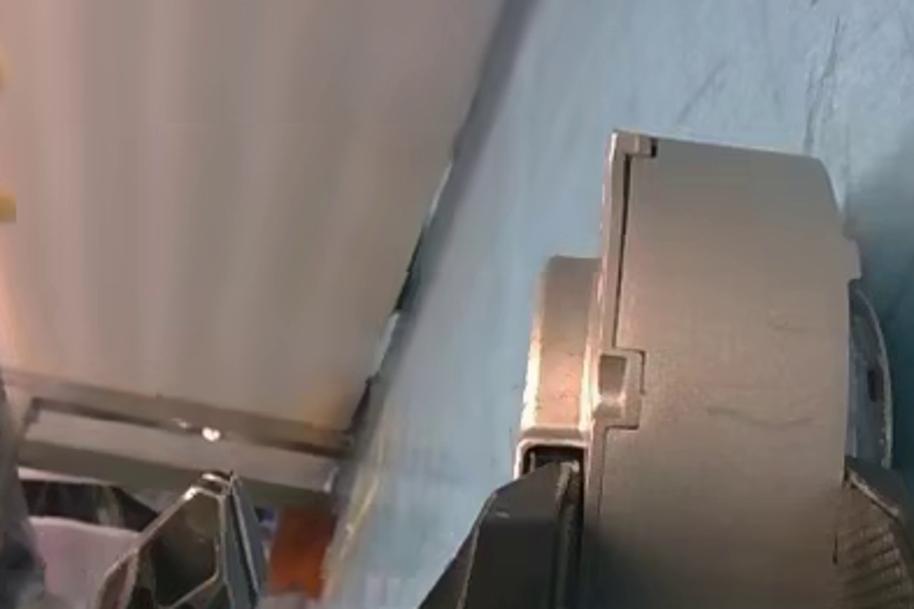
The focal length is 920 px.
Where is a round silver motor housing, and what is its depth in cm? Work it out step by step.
Position in the image: (687, 373)
Edges: (517, 454), (839, 485)
Span in the image = sqrt((839 - 517)**2 + (485 - 454)**2) = 323 px
True span ~ 3.5 cm
Distance from the camera = focal length * true span / span in the image = 920 * 3.5 / 323 = 10.0 cm
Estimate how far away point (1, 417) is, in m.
0.952
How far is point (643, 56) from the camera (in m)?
0.313
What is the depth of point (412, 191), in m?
0.801
